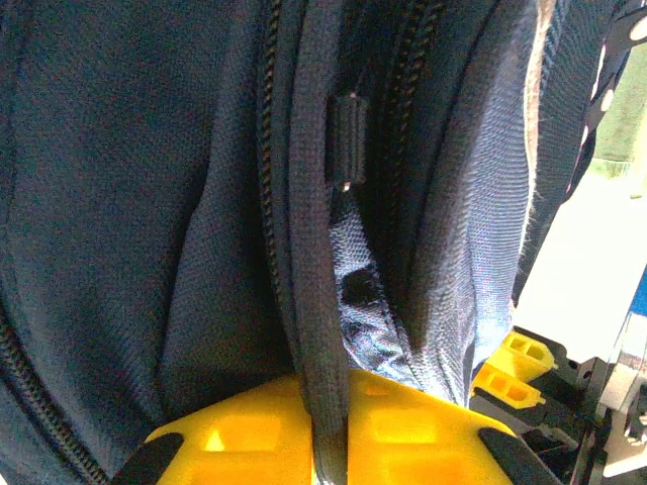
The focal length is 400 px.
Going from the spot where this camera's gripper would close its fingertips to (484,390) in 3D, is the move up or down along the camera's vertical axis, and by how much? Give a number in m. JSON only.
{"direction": "down", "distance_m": 0.059}

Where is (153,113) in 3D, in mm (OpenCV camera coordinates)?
(-30, -22, 69)

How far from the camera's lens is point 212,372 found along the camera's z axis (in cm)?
8.1

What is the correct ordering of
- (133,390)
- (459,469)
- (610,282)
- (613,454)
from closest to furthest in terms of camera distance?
(459,469)
(133,390)
(613,454)
(610,282)

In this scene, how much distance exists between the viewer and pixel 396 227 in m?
0.081

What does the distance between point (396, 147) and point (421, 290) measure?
0.097 feet

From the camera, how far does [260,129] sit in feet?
0.217

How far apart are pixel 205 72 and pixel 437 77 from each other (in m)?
0.040

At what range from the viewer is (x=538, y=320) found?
755mm

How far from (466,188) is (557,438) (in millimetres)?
227

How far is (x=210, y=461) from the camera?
2.29 inches

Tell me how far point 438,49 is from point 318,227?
1.48 inches

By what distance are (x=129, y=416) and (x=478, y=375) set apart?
23.0 centimetres

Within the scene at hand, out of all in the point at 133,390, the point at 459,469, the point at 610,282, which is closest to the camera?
the point at 459,469

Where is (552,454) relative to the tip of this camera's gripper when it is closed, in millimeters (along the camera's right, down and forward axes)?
(133, 92, 139)

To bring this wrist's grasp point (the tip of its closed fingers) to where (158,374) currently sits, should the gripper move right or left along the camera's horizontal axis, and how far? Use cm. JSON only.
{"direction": "left", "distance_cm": 3.5}

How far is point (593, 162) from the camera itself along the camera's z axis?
1.626 ft

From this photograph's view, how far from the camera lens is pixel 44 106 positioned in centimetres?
6.8

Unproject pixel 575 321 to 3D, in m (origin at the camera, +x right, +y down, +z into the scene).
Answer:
(0.456, 0.149, 0.715)

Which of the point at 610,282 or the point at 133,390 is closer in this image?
the point at 133,390

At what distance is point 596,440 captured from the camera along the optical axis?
0.755ft

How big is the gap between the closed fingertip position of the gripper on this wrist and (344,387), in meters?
0.023

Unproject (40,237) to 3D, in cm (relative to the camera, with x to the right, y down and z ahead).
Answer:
(-5.3, 0.0, 7.3)

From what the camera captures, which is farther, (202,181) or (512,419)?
(512,419)

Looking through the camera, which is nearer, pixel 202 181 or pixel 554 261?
pixel 202 181

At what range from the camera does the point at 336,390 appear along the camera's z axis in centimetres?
7.1
